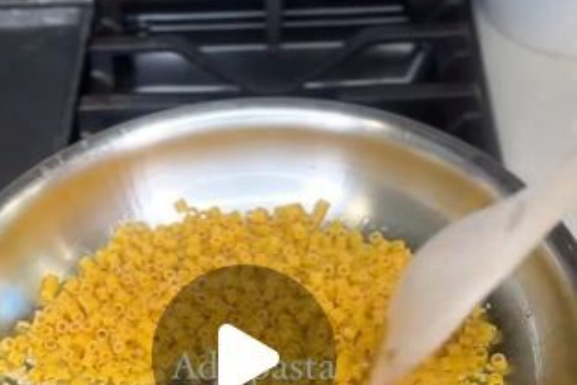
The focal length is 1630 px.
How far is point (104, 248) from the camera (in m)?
0.888
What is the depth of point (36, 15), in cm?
98.4
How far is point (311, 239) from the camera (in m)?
0.878
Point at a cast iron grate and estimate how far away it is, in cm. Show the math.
Pixel: (289, 45)
Edges: (89, 45), (474, 45)
Apparent span = 474 − 89 = 385 px
Actual span ≈ 23.0 cm
Depth = focal length × actual span / apparent span = 1630 × 23.0 / 385 = 97.4 cm
